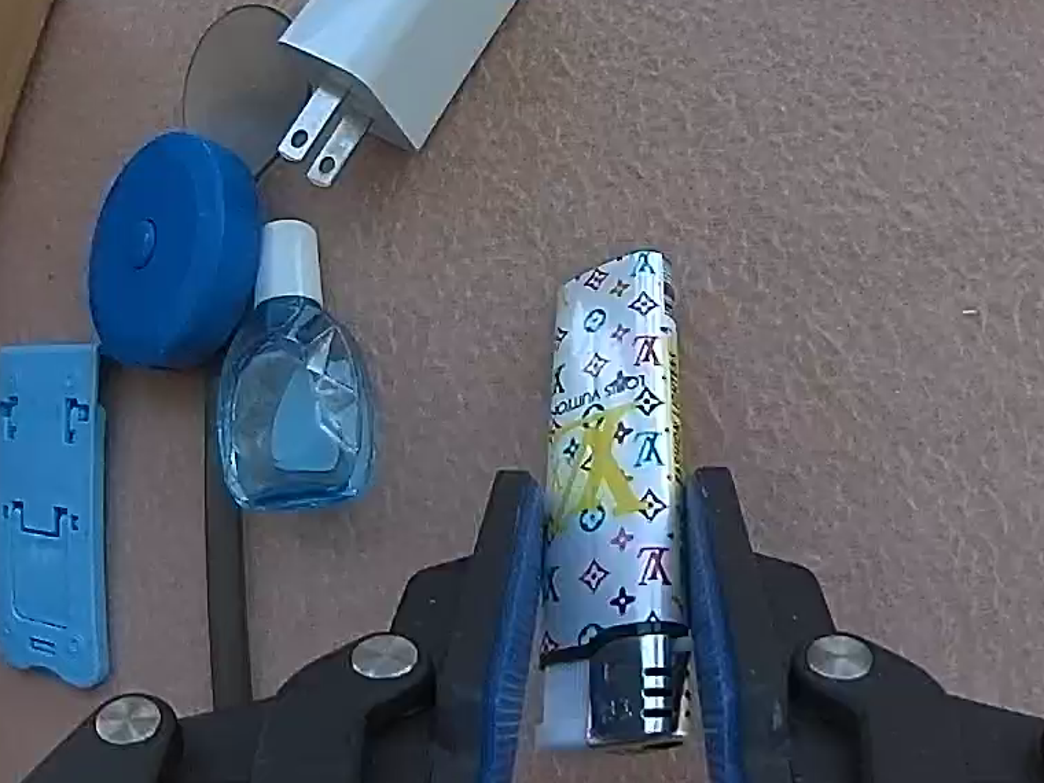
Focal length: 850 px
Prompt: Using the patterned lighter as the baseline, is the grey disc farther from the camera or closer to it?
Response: Farther

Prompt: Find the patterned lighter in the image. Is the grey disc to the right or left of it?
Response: Left

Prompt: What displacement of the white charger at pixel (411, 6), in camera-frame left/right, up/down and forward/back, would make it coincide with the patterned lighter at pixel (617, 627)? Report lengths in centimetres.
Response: Right: 4 cm, down: 9 cm, back: 4 cm

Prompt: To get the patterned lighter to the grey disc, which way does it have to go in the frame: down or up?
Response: Up

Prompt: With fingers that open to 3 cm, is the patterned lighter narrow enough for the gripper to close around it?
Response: Yes

